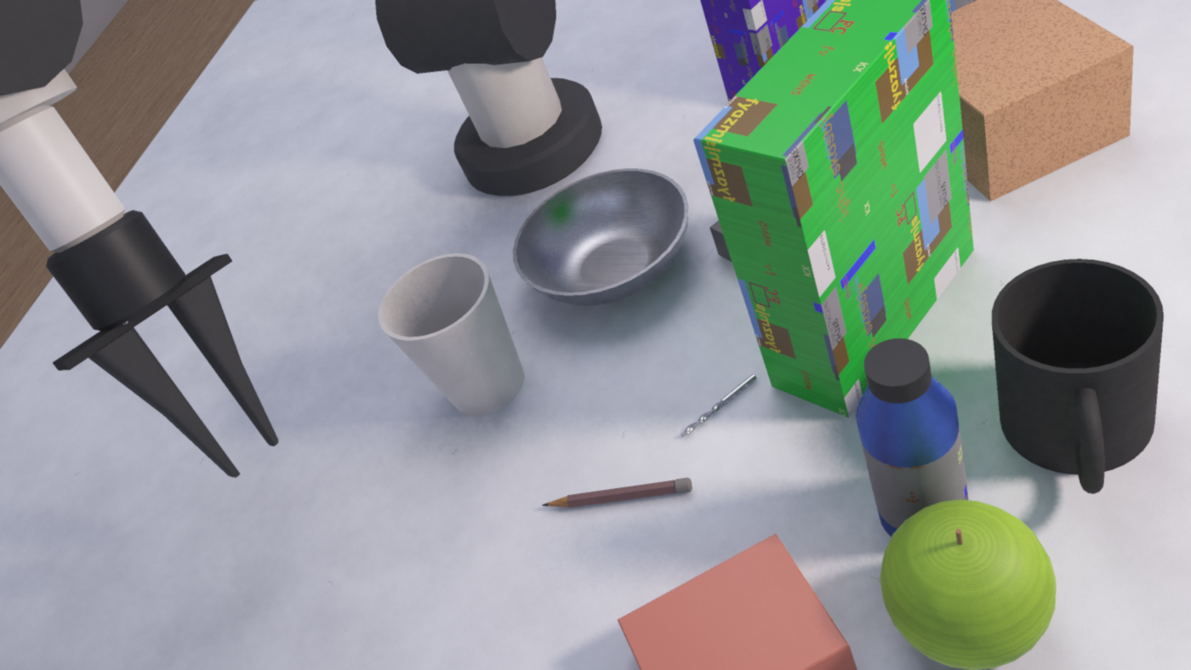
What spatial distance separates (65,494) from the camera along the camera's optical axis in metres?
0.832

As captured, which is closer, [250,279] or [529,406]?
[529,406]

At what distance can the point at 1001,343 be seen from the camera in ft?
1.734

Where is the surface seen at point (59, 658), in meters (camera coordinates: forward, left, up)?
(0.712, 0.371, -0.224)

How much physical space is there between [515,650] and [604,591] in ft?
0.202

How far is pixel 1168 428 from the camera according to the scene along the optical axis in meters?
0.561

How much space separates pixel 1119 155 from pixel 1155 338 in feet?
0.855

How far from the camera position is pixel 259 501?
75.4cm

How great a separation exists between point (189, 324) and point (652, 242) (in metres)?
0.349

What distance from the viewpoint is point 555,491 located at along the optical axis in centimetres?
67.0

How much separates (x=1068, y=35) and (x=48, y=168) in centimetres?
64.0

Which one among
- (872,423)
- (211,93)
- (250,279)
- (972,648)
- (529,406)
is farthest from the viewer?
(211,93)

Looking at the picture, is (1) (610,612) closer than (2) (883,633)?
No

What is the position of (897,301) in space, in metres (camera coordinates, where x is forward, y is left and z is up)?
(0.633, -0.186, 0.021)

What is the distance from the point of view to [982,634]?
463mm

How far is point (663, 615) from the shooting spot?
54.5 centimetres

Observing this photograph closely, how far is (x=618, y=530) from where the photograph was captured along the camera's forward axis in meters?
0.633
